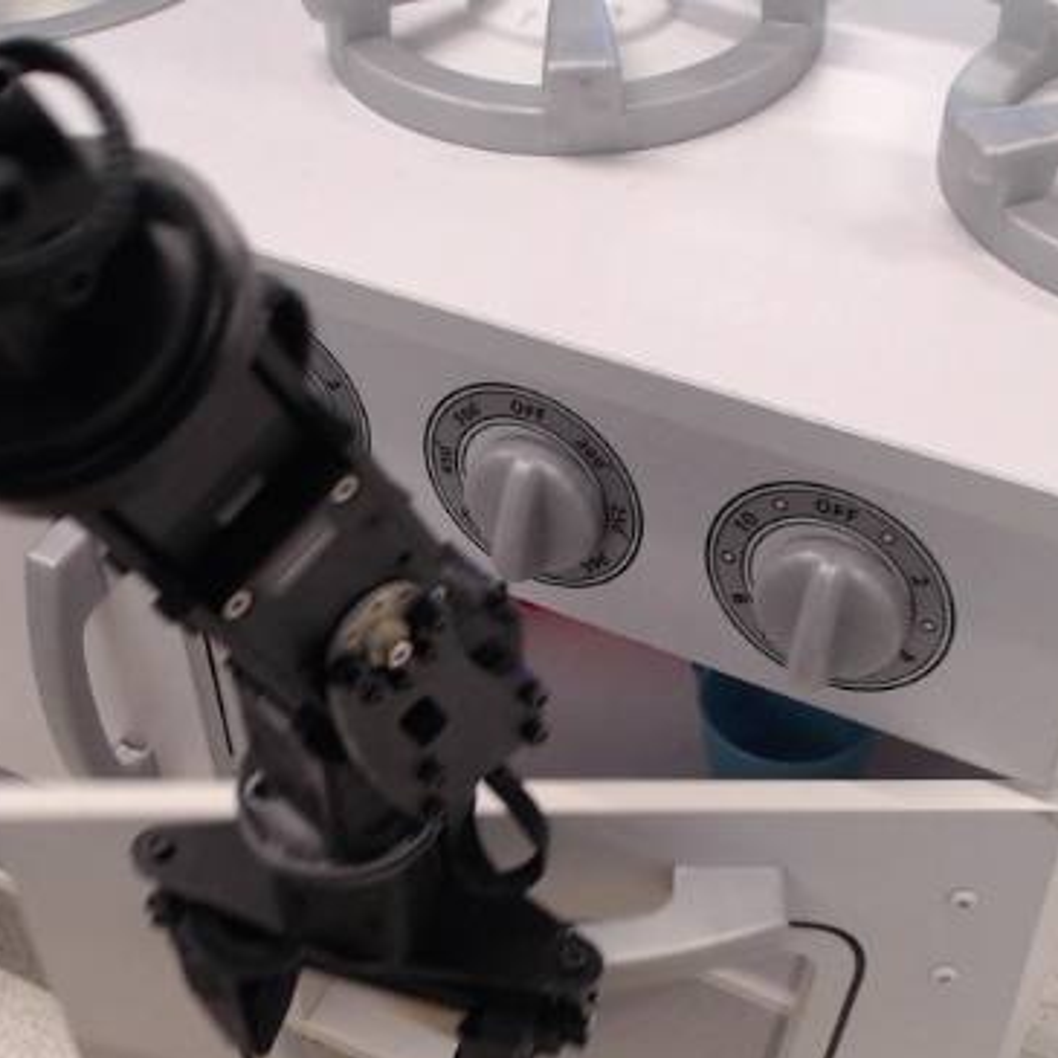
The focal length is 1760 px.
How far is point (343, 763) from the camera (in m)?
0.299
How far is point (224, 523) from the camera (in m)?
0.241
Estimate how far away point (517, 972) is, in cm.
35.7
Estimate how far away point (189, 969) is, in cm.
38.6
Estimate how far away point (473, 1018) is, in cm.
37.0
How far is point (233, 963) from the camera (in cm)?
38.0
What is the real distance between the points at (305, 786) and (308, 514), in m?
0.080
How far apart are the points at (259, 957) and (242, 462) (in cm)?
18.6
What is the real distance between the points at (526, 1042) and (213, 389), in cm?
19.7
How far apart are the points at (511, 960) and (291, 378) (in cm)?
16.0
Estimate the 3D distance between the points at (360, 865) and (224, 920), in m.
0.072
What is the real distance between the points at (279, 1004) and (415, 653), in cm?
17.0
